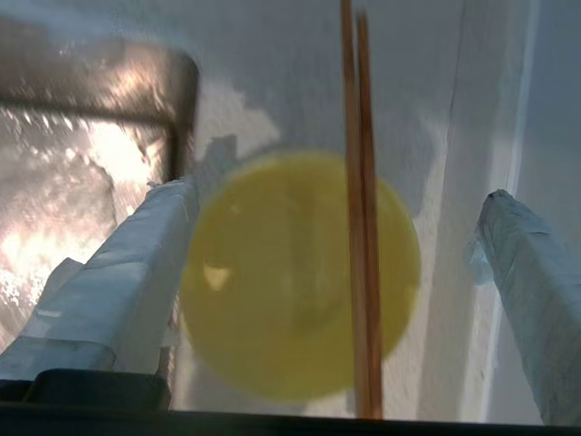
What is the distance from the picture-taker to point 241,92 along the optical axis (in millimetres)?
228

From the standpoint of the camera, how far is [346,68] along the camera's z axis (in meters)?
0.252

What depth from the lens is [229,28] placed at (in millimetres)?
220

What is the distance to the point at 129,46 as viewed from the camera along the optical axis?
0.732ft

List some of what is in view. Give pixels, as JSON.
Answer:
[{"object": "bowl", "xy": [276, 273]}]

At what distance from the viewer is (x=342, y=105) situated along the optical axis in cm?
25.6

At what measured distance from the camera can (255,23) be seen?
225 millimetres

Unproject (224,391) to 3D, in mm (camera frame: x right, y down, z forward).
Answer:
(-41, 107, 239)

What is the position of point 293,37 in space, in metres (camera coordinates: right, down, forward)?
(0.002, -0.109, 0.234)

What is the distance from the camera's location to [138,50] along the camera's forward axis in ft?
0.742

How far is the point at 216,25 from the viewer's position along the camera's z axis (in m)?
0.218
